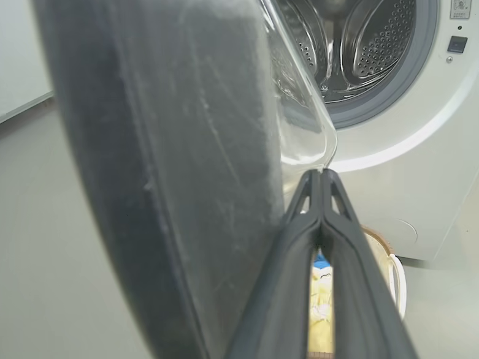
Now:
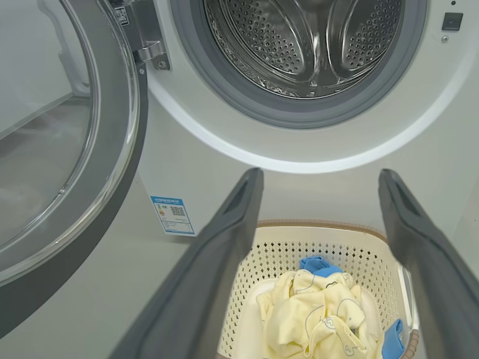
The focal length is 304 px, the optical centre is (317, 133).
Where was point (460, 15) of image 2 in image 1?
[465, 39]
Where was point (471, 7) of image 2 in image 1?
[476, 33]
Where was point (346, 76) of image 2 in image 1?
[356, 83]
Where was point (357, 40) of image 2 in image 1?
[370, 50]
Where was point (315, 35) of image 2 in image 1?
[330, 42]
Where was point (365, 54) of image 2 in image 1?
[376, 63]
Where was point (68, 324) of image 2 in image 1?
[77, 292]
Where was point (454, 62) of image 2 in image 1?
[456, 81]
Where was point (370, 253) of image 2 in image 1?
hidden
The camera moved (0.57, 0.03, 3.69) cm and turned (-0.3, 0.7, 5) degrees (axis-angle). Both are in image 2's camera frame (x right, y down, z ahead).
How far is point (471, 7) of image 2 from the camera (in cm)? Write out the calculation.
Same point in image 1: (476, 33)
Lens distortion: small
With the camera's turn undone = (476, 33) rotated by (0.3, -0.7, -5) degrees = (462, 19)
Shift in y = 19 − 7 = 12 px
Pixels from centre = 19 − 133 = -114 px
Depth = (focal length × move down − pixels from centre × move ahead) ÷ shift = (304 × 0.03 − (-114) × 3.69) ÷ 12 = (9.12 − (-420.66)) ÷ 12 = 429.78 ÷ 12 = 35.8 cm
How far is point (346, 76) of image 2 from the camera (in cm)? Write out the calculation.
Same point in image 1: (356, 83)
Lens distortion: small
With the camera's turn undone = (356, 83) rotated by (0.3, -0.7, -5) degrees = (348, 78)
Shift in x = 348 − 346 = 2 px, too small to triangulate
Estimated depth ≈ 45.5 cm
